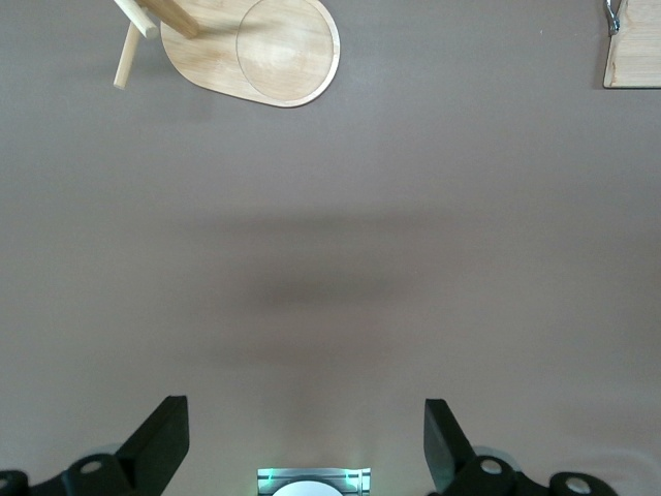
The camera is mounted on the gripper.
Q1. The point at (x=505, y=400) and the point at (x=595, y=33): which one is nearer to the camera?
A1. point at (x=595, y=33)

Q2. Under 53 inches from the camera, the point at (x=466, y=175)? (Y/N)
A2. Y

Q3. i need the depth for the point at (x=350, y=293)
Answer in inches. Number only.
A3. 23.4

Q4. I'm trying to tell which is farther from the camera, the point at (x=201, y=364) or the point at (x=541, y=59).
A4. point at (x=201, y=364)

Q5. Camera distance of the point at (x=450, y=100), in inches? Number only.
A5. 20.3

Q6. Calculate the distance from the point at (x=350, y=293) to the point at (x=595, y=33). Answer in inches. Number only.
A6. 18.1

